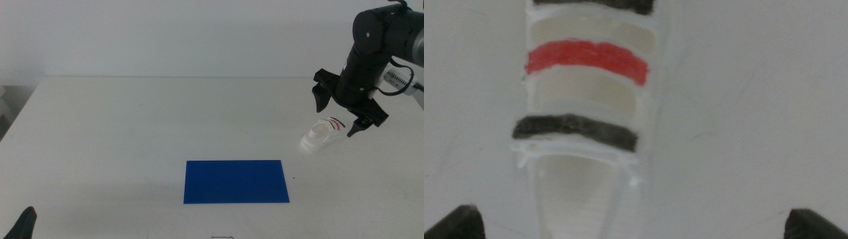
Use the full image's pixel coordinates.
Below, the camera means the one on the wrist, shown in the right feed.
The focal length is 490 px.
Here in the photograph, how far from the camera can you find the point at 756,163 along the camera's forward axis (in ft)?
0.64

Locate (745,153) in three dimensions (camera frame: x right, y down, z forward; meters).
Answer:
(0.042, 0.013, 0.195)

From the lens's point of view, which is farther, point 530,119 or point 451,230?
point 530,119

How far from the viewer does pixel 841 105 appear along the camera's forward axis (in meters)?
0.19

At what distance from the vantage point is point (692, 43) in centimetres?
19.1

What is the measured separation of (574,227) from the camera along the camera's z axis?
16.5 centimetres

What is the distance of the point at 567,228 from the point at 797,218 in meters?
0.08

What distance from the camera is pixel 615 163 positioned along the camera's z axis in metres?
0.15

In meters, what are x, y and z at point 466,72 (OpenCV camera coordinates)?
(-0.071, -0.020, 0.200)

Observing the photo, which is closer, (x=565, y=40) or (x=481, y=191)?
(x=565, y=40)

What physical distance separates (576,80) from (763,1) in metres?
0.08

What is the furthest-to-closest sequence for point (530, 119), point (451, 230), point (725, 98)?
point (725, 98)
point (530, 119)
point (451, 230)

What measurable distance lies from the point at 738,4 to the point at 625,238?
10.4 cm

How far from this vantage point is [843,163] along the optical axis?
19.3 cm

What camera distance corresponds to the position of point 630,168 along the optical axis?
0.504 feet

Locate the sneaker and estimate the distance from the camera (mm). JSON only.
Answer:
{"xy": [587, 96], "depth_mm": 146}

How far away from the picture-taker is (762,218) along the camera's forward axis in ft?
0.65

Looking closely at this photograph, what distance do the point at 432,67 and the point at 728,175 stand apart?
0.13 m
